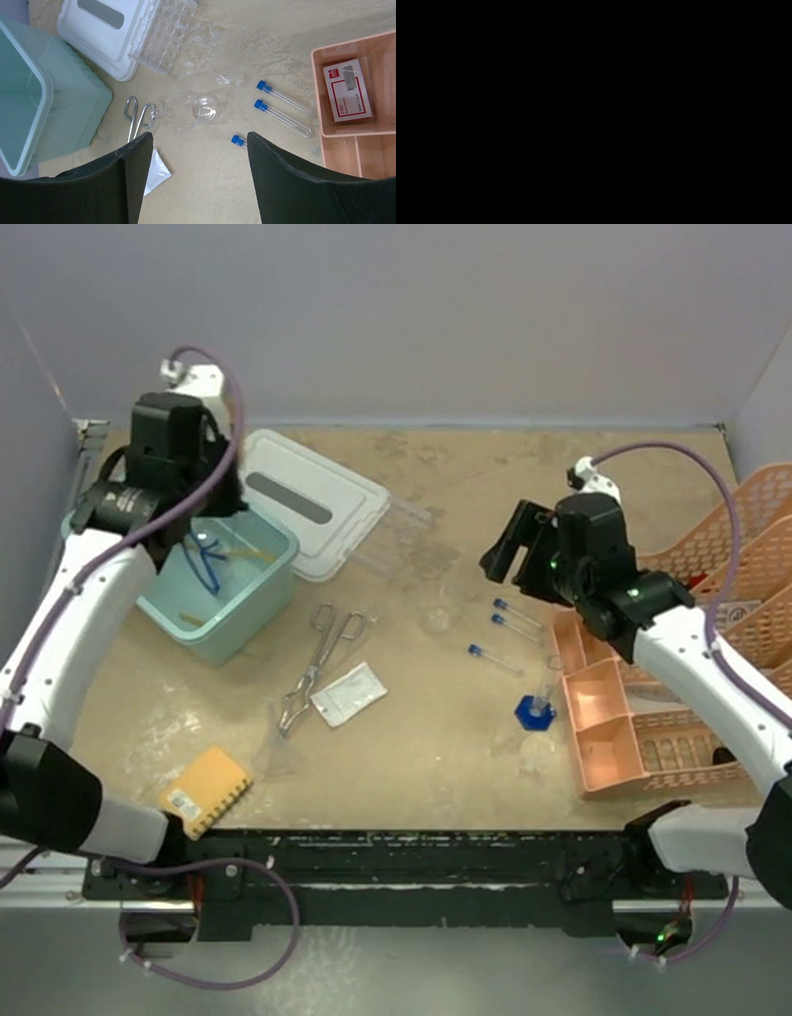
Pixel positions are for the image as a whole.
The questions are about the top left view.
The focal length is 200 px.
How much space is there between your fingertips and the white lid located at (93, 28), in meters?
0.431 m
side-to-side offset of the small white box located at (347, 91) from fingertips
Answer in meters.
Right 0.173 m
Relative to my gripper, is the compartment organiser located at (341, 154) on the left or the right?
Right
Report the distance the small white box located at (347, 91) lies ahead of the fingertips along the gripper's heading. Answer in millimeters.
88 mm
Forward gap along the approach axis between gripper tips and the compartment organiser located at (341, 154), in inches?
1.4 in
